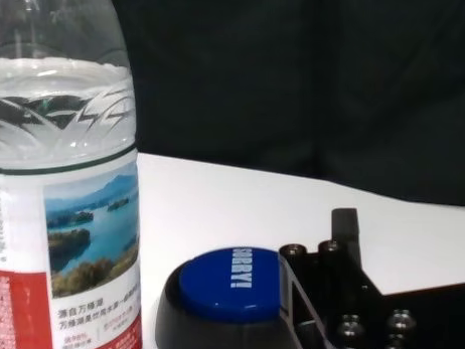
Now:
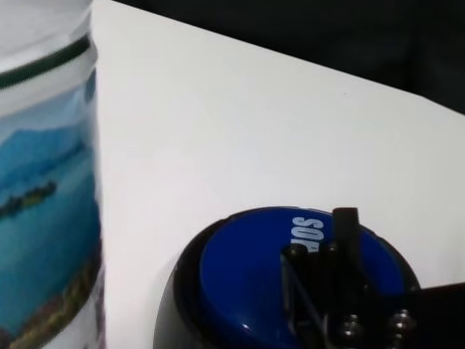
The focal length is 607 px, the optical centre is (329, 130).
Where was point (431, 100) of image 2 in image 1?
[332, 182]
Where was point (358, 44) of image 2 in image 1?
[277, 151]
